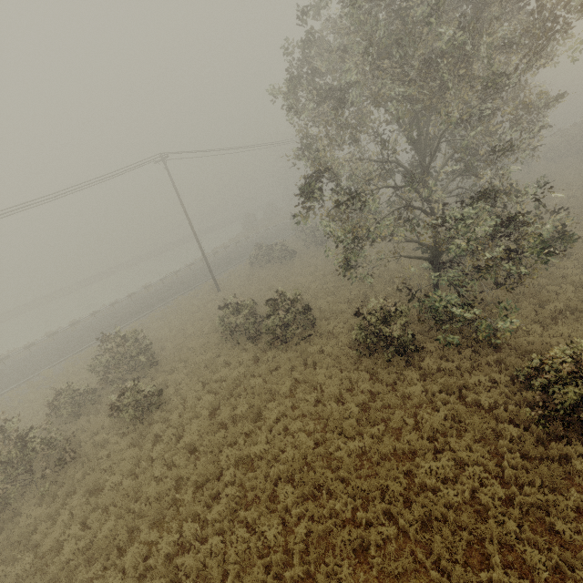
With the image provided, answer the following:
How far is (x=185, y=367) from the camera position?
1708 cm

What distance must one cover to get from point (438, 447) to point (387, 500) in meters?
2.21

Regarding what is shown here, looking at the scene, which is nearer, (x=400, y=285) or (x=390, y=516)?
(x=390, y=516)

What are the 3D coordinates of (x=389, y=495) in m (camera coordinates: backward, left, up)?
(-8.04, -2.70, -5.61)

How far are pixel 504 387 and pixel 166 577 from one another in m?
11.2

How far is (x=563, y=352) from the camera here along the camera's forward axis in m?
8.16

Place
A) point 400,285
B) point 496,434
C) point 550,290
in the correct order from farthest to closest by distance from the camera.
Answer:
point 400,285 → point 550,290 → point 496,434

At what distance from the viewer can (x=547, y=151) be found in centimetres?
3203

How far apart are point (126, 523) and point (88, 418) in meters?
8.31

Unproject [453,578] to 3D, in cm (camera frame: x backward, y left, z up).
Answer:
(-601, -333, -592)

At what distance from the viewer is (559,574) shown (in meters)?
5.85

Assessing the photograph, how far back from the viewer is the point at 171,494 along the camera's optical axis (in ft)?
32.2

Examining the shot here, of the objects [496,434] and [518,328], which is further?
[518,328]

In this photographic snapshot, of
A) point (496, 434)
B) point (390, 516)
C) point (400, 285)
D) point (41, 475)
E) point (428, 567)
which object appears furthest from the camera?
point (400, 285)

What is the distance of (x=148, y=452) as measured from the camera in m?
11.5

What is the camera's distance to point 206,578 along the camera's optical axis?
7465 millimetres

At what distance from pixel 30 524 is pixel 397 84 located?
19.3m

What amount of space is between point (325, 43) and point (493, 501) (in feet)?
54.6

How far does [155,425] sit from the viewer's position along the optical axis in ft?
41.3

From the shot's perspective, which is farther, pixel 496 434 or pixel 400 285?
pixel 400 285

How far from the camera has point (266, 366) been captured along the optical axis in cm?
1462

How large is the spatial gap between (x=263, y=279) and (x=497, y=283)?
61.8 ft

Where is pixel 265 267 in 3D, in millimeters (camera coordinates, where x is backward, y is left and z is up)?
(-29953, 2668, 2480)
